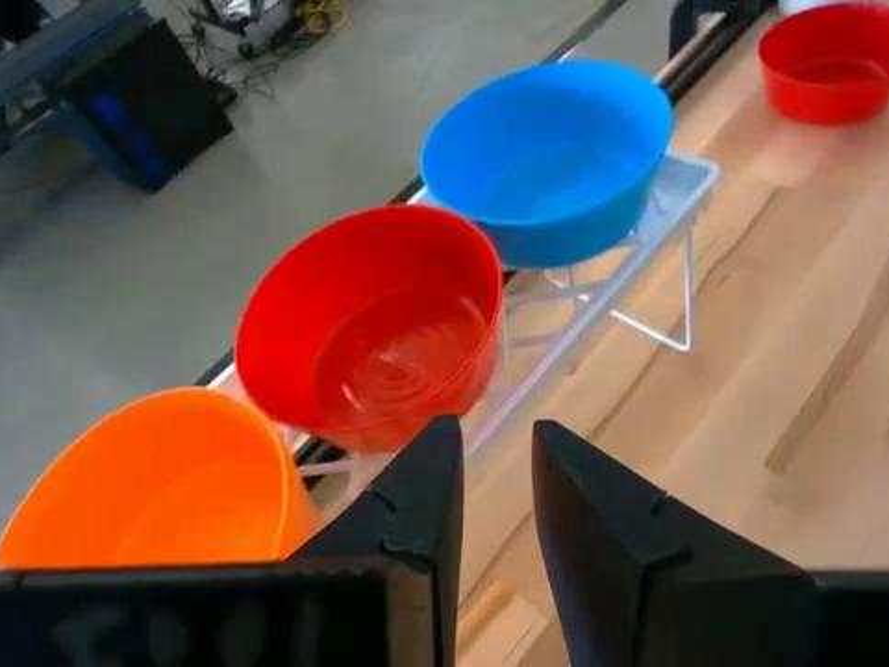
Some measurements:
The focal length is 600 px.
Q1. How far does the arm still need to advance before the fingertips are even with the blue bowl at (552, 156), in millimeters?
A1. approximately 256 millimeters

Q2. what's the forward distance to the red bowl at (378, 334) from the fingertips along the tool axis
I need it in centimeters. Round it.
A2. approximately 18 centimeters

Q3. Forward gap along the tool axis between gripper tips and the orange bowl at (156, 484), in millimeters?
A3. approximately 119 millimeters

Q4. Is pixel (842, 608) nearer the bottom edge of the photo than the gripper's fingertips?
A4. yes

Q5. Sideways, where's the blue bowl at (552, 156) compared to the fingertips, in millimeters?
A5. right by 48 millimeters

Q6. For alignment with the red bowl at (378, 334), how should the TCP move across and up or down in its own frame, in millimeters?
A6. left by 45 millimeters, then down by 44 millimeters

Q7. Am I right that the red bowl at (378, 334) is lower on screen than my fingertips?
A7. no

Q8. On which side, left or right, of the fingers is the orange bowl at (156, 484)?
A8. left

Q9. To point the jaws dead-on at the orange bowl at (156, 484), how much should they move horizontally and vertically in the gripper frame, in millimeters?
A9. left by 134 millimeters, then down by 88 millimeters

